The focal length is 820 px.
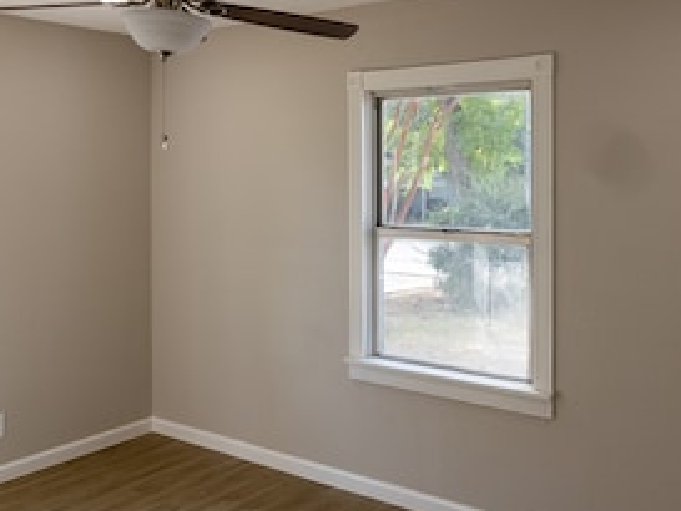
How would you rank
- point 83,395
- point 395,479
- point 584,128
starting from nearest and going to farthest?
point 584,128
point 395,479
point 83,395

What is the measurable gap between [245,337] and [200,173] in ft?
3.34

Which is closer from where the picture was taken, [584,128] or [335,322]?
[584,128]

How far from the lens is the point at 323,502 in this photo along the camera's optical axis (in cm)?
419

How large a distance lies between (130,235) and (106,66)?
40.2 inches

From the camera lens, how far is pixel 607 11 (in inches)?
131

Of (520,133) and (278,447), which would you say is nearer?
(520,133)

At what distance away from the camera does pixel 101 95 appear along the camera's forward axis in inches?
192

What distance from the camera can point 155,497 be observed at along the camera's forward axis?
4.27 m

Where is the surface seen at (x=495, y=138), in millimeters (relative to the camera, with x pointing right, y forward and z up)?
(725, 3787, 544)

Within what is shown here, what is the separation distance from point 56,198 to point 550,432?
117 inches

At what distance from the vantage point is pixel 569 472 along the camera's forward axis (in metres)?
3.53

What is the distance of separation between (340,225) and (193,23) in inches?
75.8

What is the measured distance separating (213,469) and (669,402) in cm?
256

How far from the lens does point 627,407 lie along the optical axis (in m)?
3.35

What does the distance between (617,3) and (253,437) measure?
304 centimetres

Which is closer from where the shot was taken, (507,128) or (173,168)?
(507,128)

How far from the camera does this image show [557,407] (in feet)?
11.7

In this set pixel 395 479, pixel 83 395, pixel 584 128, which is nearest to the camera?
pixel 584 128

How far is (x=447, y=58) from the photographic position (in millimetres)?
3823

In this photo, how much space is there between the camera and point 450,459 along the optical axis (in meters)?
3.93

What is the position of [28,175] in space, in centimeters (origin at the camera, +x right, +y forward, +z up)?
(-169, 454, 43)

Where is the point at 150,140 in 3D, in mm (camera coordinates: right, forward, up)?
(-1175, 5180, 713)
